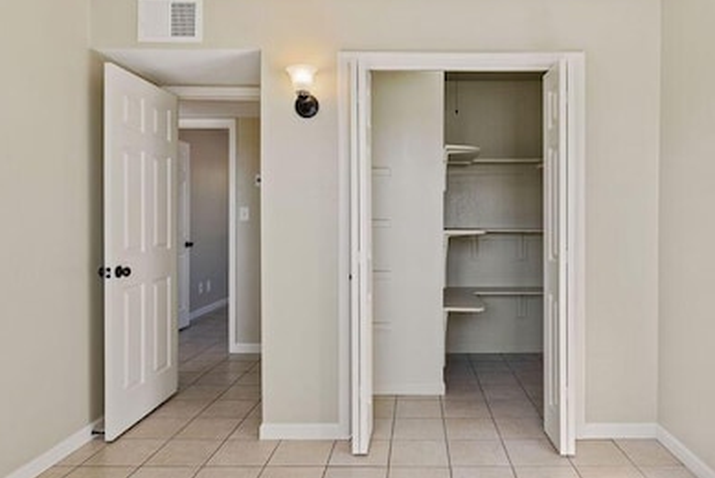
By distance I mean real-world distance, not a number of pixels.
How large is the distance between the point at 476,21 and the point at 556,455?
2.35 metres

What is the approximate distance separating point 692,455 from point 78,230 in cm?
334

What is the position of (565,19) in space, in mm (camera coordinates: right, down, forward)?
(1146, -1209, 2945)

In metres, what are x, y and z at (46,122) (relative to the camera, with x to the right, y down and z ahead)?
(-1.50, -0.58, 2.94)

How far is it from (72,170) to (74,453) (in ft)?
4.84

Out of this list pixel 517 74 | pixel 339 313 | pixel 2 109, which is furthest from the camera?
pixel 517 74

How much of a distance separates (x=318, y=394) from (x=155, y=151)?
1.81 m

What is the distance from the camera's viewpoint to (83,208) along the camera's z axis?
128 inches

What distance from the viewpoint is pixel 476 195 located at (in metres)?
4.86

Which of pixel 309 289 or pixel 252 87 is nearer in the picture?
pixel 309 289

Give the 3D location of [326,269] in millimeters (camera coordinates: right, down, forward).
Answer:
(-158, 165, 3163)

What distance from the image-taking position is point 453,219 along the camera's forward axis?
4895 millimetres

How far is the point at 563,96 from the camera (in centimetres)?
272

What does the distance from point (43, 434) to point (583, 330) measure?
2777 mm

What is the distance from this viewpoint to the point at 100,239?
339 cm

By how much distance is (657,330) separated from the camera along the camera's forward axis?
293 centimetres

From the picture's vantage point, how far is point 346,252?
10.2 ft

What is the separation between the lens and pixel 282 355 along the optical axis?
321 cm

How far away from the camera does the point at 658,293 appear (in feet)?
9.55

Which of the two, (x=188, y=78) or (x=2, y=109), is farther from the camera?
(x=188, y=78)

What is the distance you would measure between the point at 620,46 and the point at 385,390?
2.62 metres

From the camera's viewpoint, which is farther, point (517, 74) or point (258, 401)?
point (517, 74)

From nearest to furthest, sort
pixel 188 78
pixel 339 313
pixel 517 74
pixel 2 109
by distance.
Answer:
1. pixel 2 109
2. pixel 339 313
3. pixel 188 78
4. pixel 517 74
